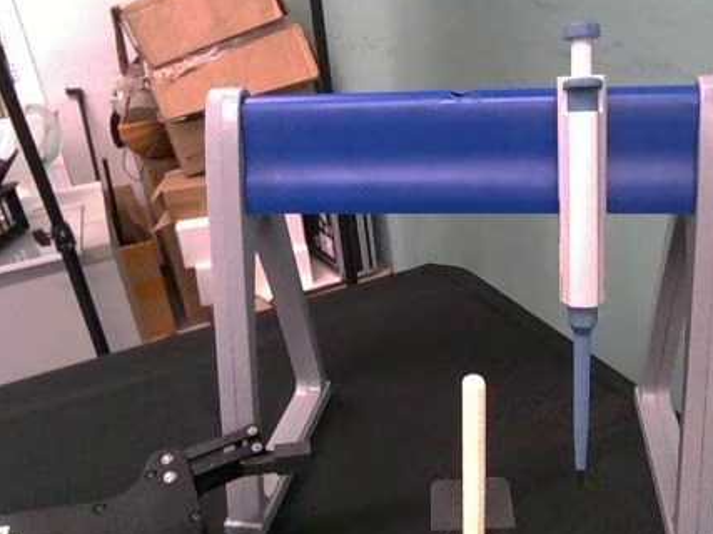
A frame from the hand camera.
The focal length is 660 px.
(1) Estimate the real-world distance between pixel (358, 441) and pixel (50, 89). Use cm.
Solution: 221.8cm
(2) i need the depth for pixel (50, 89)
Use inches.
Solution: 92.1in
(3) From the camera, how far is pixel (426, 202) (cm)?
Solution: 37.5cm
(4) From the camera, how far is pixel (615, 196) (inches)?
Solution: 13.6in
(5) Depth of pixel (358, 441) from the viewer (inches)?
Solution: 20.4in
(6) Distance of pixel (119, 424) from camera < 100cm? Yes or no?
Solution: yes
